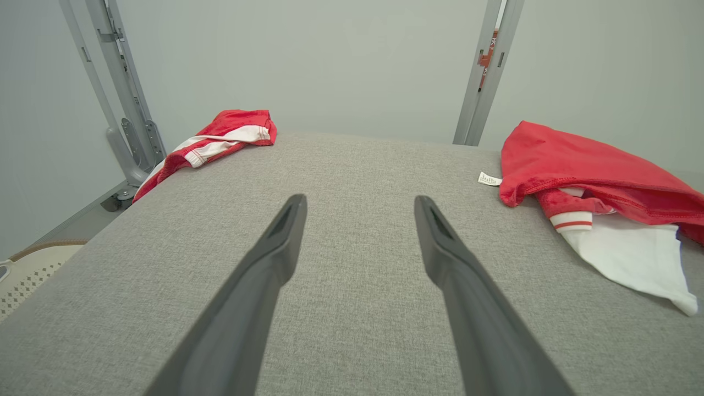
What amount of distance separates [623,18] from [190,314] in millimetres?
974

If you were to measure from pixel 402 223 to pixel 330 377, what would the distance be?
6.04 inches

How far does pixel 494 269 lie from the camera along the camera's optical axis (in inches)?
9.28

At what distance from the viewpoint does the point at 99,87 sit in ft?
2.372

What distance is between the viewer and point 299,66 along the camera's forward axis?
0.724 m

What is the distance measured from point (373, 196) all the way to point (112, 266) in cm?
26.3

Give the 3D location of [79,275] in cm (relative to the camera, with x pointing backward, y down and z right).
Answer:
(-22.6, 7.6, -24.0)

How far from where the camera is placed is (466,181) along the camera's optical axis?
0.352m

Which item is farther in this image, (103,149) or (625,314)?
(103,149)

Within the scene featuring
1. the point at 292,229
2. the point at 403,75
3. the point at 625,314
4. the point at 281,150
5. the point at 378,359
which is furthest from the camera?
the point at 403,75

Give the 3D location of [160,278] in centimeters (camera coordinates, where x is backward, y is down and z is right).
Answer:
(-22.4, 7.6, -16.2)

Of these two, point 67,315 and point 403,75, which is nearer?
point 67,315

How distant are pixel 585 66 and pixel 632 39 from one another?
112mm

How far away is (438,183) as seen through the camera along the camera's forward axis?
34.5cm

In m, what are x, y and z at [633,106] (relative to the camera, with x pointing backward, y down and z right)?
(-0.668, -0.217, 0.747)

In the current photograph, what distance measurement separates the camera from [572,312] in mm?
205

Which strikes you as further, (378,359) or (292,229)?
(378,359)

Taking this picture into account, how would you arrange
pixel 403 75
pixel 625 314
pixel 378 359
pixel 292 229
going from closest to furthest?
pixel 292 229 < pixel 378 359 < pixel 625 314 < pixel 403 75

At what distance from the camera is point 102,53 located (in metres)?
0.716

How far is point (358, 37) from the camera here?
671 mm

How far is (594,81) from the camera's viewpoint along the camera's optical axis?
0.652 m

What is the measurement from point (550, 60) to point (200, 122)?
0.997 meters

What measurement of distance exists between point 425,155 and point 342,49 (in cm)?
43.1
